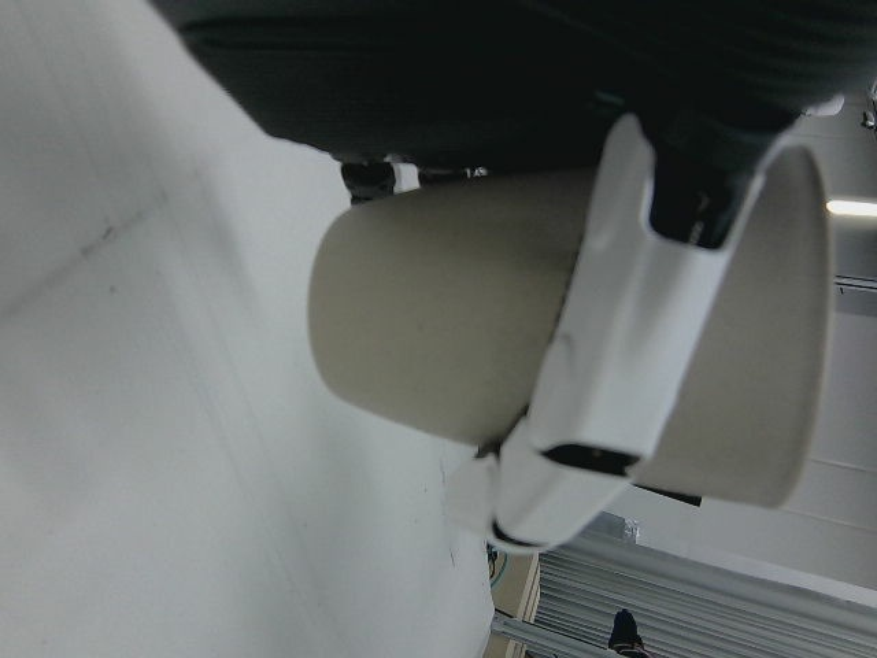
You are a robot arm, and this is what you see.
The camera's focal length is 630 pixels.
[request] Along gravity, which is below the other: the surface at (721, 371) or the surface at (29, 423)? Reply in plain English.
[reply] The one that's lower is the surface at (29, 423).
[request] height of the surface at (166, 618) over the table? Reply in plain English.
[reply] Measured up from the table, the surface at (166, 618) is at 0 millimeters.
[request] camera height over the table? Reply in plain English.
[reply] The camera is 245 millimeters above the table.
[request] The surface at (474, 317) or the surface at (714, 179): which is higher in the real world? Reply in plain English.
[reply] The one that's higher is the surface at (714, 179).
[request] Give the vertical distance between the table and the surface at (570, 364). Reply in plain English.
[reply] The surface at (570, 364) is 231 millimeters above the table.
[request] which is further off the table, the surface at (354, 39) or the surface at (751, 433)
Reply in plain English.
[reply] The one that's higher is the surface at (751, 433).
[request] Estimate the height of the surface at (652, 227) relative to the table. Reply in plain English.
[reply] Measured up from the table, the surface at (652, 227) is at 239 millimeters.
